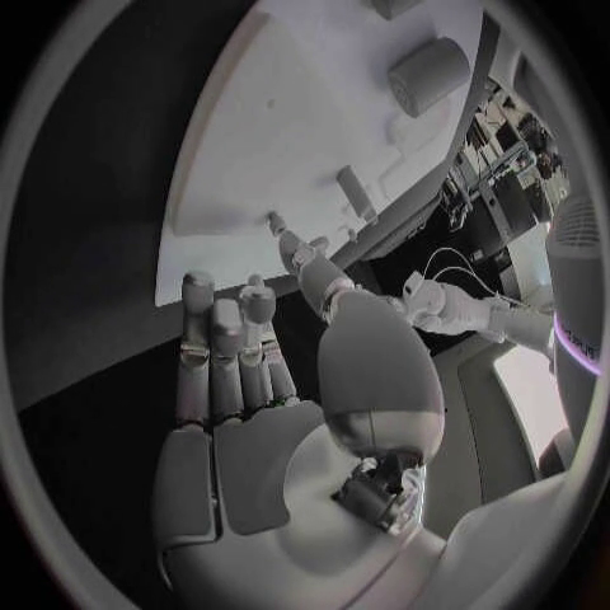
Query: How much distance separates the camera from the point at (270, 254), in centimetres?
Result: Roughly 23.4 centimetres from the viewpoint.
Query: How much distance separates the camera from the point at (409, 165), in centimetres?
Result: Roughly 20.5 centimetres from the viewpoint.
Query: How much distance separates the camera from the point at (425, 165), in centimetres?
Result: Roughly 22.8 centimetres from the viewpoint.
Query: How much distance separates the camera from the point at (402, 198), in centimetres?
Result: Roughly 34.6 centimetres from the viewpoint.
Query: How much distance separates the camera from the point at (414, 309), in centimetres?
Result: Roughly 34.1 centimetres from the viewpoint.
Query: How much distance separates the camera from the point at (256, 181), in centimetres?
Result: Roughly 9.9 centimetres from the viewpoint.
